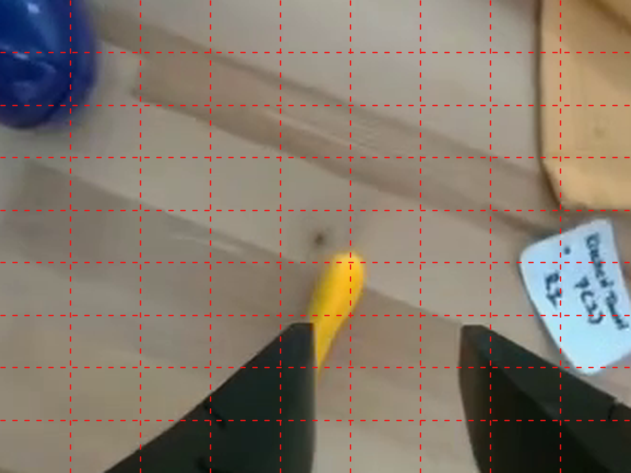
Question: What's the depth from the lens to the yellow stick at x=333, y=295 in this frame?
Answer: 192 millimeters

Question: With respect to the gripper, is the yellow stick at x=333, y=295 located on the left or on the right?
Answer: Left

